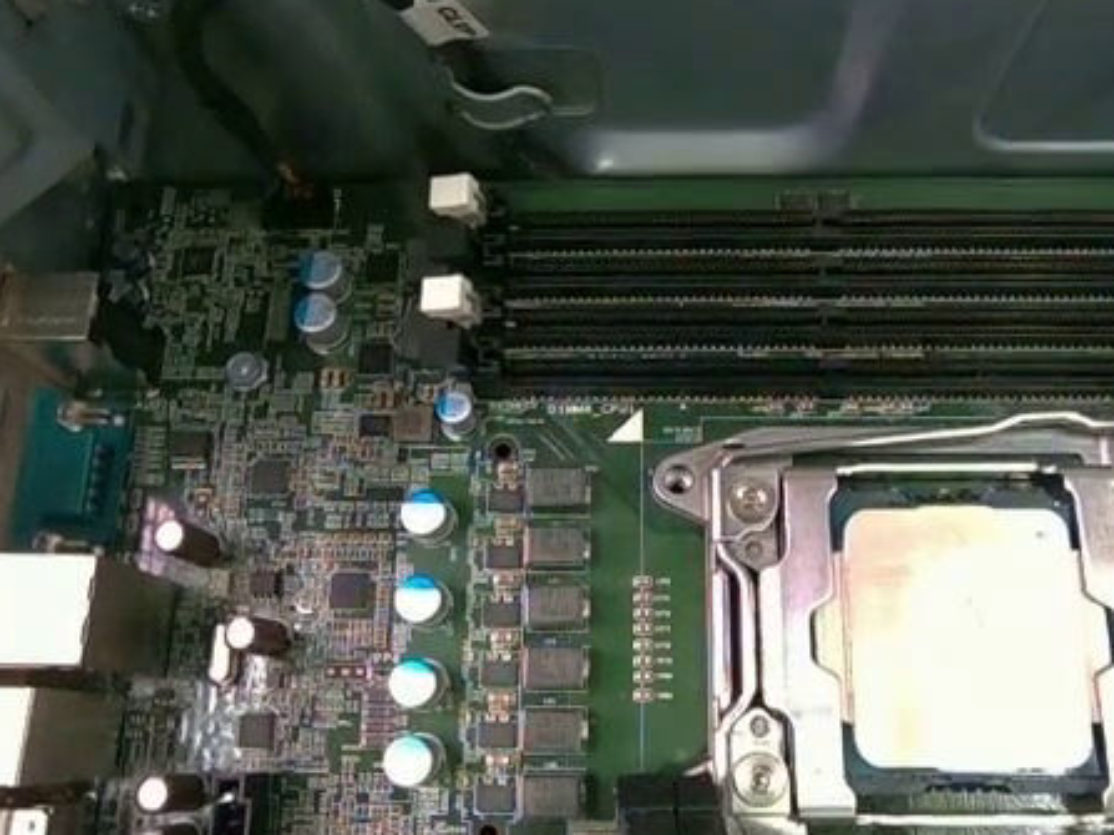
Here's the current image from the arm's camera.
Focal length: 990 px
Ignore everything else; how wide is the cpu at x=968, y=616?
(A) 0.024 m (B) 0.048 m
(B) 0.048 m
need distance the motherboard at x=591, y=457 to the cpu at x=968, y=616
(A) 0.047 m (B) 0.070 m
(B) 0.070 m
